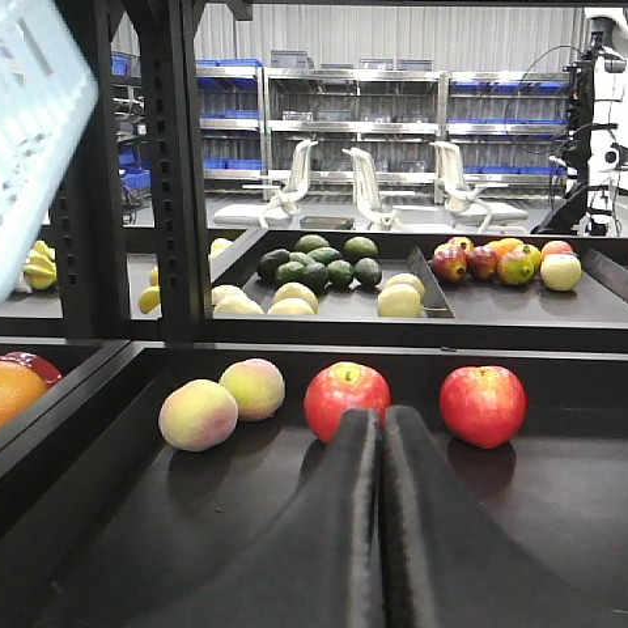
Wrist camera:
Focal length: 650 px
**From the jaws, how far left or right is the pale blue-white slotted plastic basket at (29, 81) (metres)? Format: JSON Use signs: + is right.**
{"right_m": -0.203}

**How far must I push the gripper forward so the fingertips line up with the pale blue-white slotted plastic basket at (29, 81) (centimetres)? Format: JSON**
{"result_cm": 30.8}

